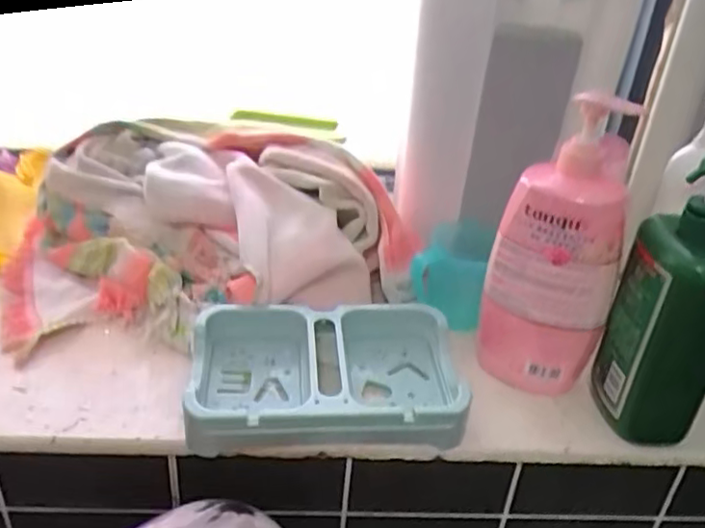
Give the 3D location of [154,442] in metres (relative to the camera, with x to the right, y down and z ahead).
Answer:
(-0.163, 0.148, 0.540)

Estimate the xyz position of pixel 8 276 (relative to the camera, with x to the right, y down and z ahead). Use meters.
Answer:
(-0.371, 0.014, 0.708)

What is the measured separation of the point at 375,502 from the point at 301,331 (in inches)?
6.83

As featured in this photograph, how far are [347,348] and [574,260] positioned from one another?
23.5 cm

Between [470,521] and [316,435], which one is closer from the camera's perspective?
[316,435]

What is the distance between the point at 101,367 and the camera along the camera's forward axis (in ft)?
2.08

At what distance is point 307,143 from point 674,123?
0.42 meters

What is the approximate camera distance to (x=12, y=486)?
1.836 ft

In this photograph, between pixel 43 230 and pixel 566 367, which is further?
pixel 43 230

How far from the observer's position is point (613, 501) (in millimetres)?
602

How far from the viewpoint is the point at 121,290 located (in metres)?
0.68

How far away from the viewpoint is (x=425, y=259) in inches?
26.38

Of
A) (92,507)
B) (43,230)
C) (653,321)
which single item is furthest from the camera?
(43,230)

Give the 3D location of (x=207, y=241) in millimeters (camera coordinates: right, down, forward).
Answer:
(-157, -24, 709)

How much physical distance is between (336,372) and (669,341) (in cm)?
29.6

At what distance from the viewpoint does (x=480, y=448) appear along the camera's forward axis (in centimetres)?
56.2

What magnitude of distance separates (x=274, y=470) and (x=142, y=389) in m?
0.14

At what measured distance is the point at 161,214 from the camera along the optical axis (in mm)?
724

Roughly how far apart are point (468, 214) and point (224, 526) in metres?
0.47

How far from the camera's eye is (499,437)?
0.56 metres

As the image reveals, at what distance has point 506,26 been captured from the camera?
62.0 centimetres

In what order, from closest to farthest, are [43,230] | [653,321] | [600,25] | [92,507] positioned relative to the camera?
[653,321], [92,507], [600,25], [43,230]

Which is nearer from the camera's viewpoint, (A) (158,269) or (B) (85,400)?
(B) (85,400)
